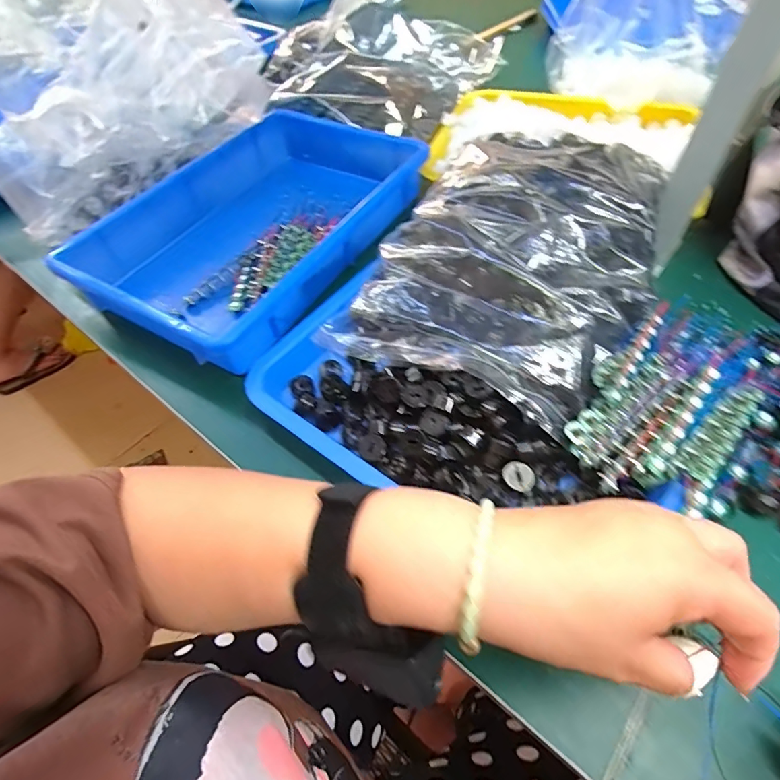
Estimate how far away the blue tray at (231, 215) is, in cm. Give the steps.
Endpoints: (47, 263), (427, 148)
True size ~ 45.7 cm
Size in pixels = sqrt((427 - 47)**2 + (263 - 148)**2) = 397 px
Focal length ~ 450 px
Distance = focal length * true size / size in pixels = 450 * 45.7 / 397 = 51.8 cm
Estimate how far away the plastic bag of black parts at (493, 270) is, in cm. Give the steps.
Endpoints: (323, 340), (663, 170)
True size ~ 34.7 cm
Size in pixels = sqrt((663 - 323)**2 + (340 - 170)**2) = 380 px
Distance = focal length * true size / size in pixels = 450 * 34.7 / 380 = 41.1 cm
